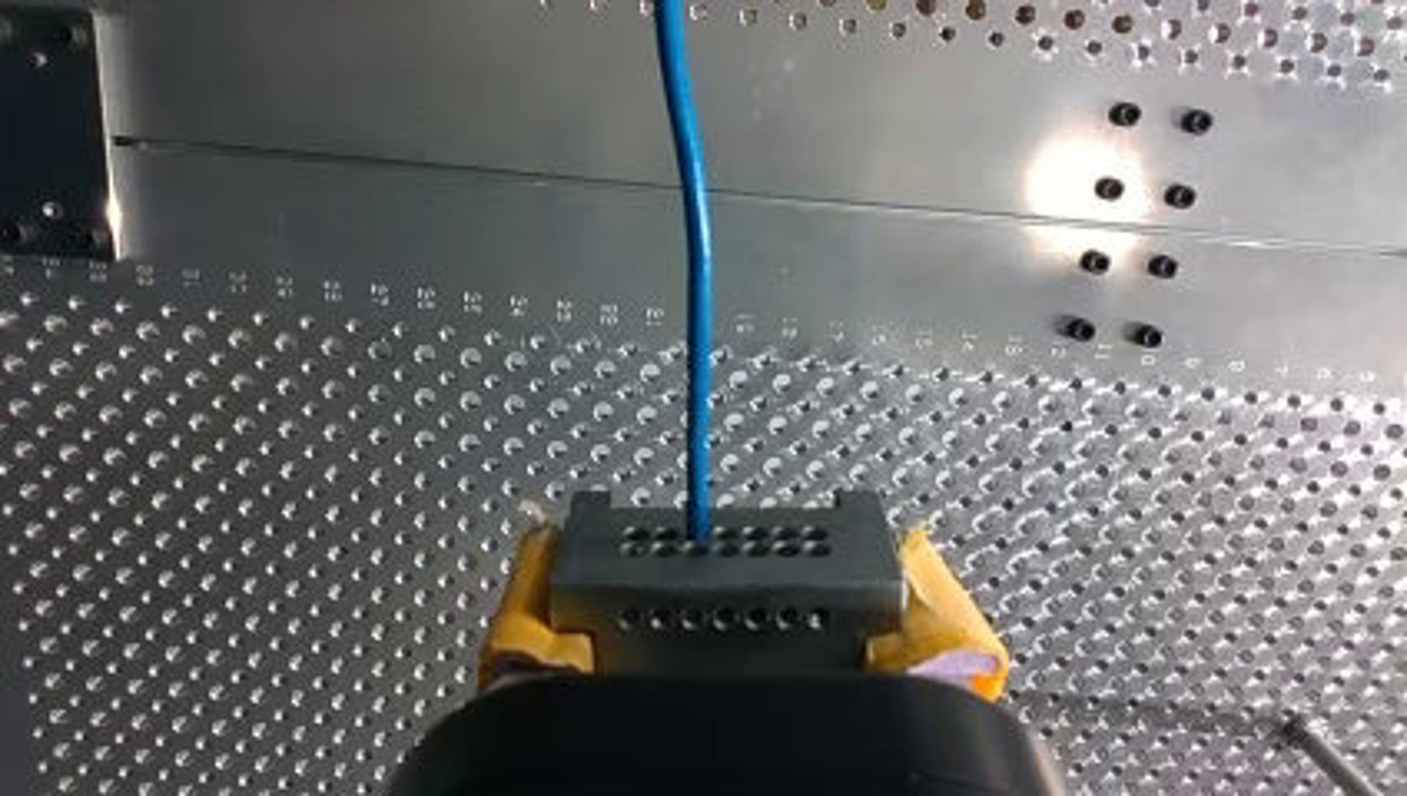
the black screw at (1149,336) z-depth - 17.3 inches.
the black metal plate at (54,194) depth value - 16.5 inches.
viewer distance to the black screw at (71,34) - 15.7 inches.
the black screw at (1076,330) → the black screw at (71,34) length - 17.1 inches.
